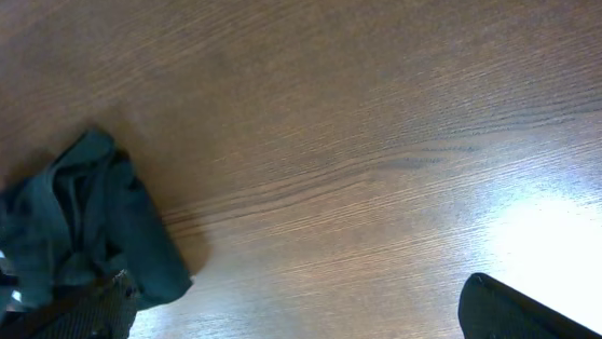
| est. distance the surface at (247, 244) to the surface at (345, 174) | 0.14 m. |
| the surface at (385, 151) distance from viewpoint | 0.33 m. |
| camera depth of the surface at (382, 270) | 0.36 m. |
| the surface at (232, 307) z-depth | 0.41 m. |
